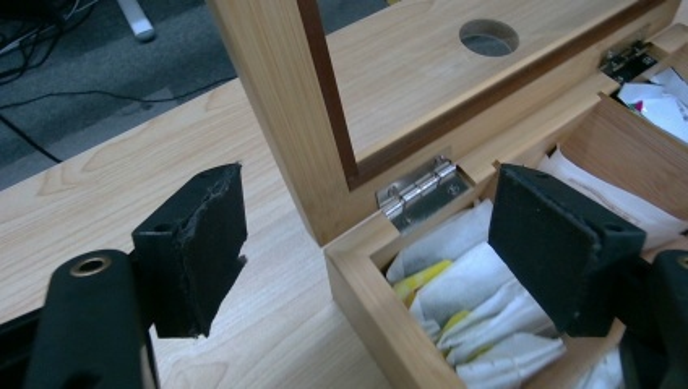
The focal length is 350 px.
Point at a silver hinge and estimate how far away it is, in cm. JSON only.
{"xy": [421, 192], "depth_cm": 14.2}
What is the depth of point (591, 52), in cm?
16.5
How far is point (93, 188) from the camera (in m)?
0.23
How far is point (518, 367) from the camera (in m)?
0.12
